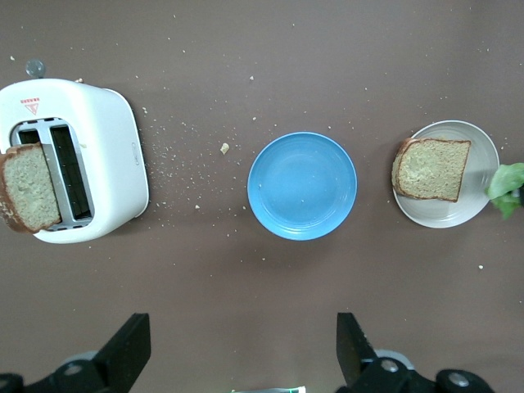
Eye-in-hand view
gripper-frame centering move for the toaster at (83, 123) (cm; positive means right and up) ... -22.7, 14.0
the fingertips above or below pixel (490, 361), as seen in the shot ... above
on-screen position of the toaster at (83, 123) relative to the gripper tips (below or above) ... above
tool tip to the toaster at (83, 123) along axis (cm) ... 25.8
